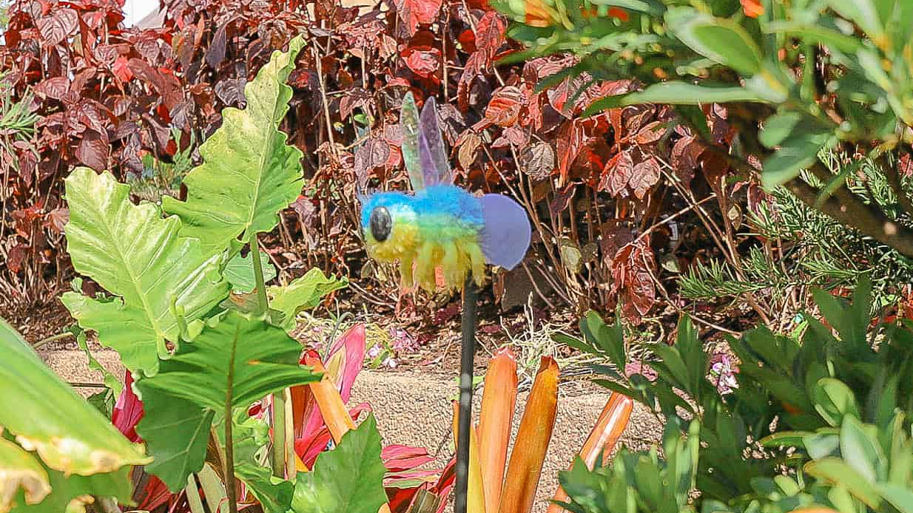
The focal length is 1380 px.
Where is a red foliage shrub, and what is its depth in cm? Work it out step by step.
Pixel: (337, 123)
Endpoints: (12, 80), (721, 171)
Apparent size = sqrt((721 - 12)^2 + (171 - 80)^2) = 715 px
Real size ≈ 214.9 cm
Distance from the camera = focal length * real size / apparent size = 1380 * 214.9 / 715 = 414.8 cm
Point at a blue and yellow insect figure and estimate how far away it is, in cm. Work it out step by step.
Pixel: (440, 214)
Endpoints: (402, 103), (484, 277)
Apparent size = sqrt((484 - 402)^2 + (277 - 103)^2) = 192 px
Real size ≈ 25.1 cm
Distance from the camera = focal length * real size / apparent size = 1380 * 25.1 / 192 = 180.4 cm
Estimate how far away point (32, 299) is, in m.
4.963
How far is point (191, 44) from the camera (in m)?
4.355
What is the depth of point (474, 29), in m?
3.833
